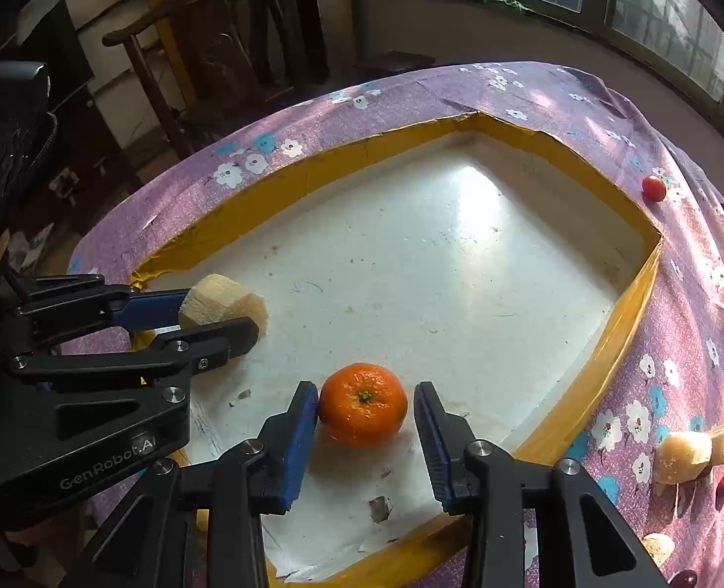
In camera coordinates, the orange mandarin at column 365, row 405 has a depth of 10.7 cm.
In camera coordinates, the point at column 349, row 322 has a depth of 15.8 cm.
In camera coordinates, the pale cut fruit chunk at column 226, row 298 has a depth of 13.2 cm.
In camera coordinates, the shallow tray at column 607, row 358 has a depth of 9.7 cm.
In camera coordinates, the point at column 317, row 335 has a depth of 15.5 cm.
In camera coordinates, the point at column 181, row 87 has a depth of 123.1 cm.
